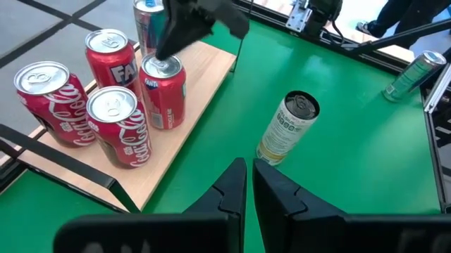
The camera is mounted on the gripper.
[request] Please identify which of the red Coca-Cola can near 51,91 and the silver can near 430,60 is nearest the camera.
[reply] the red Coca-Cola can
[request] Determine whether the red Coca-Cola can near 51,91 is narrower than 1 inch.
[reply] nope
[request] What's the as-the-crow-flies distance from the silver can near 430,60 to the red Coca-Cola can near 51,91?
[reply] ~716 millimetres
